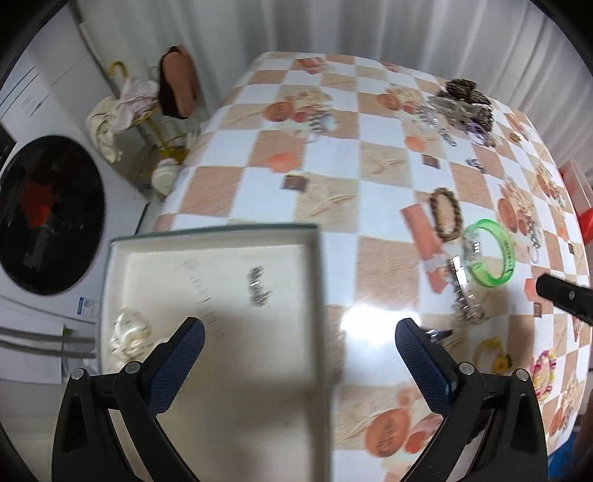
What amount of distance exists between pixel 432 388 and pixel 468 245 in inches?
7.88

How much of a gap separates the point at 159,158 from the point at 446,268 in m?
1.35

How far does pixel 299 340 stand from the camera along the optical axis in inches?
6.85

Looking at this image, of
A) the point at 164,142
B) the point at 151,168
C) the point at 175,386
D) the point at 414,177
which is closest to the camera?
the point at 175,386

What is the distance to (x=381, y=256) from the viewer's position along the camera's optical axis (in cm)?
20.1

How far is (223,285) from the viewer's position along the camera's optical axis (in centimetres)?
19.0

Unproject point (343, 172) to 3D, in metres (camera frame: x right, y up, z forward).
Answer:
(0.048, 0.088, 0.235)

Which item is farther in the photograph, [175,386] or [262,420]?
[262,420]

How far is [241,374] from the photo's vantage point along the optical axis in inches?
6.46

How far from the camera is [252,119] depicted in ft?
0.89

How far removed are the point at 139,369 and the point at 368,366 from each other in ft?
0.55

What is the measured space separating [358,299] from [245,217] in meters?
0.13

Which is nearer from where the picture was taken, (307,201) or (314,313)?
(314,313)

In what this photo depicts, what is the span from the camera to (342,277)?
19.6 cm

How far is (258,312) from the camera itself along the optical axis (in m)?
0.18

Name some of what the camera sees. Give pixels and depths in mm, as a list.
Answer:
- open box (311,282): 191 mm
- cream polka-dot scrunchie (131,332): 147 mm
- silver clip (462,293): 183 mm
- checkered tablecloth (334,159): 241 mm

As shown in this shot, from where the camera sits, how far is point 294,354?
0.559 ft

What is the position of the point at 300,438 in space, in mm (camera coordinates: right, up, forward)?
(1, -153, 144)
